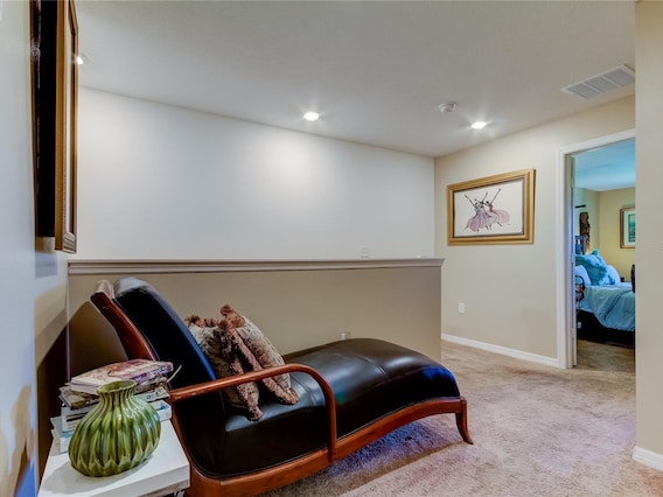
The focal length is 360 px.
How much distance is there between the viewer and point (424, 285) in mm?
3019

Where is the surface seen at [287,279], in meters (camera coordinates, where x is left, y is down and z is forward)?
(0.29, 0.20, 2.38)

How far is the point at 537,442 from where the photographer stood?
2030 mm

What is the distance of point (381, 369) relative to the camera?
1.85m

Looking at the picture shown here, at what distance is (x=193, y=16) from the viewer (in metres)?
1.97

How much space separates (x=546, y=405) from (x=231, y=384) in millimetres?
2340

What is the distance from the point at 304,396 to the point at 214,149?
98.0 inches

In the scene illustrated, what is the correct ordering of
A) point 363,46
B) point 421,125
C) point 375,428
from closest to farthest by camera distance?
point 375,428, point 363,46, point 421,125

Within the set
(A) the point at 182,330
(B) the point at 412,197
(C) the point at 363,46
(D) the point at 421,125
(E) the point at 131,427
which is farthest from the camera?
(B) the point at 412,197

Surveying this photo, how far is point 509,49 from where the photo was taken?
7.53ft

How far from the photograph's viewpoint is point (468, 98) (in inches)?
118

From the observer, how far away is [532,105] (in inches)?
123

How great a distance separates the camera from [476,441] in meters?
2.03

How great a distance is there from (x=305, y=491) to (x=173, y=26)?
8.30ft

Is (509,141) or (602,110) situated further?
(509,141)

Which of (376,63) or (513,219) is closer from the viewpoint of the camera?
(376,63)

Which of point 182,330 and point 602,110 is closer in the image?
point 182,330

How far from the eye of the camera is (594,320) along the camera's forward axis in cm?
451

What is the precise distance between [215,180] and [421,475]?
9.01 feet

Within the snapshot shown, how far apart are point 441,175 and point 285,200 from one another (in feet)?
7.26

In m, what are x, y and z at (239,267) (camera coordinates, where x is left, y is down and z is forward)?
(0.56, 0.12, 2.19)

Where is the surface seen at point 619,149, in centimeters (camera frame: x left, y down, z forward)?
(-351, -120, 442)

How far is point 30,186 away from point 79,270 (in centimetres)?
95
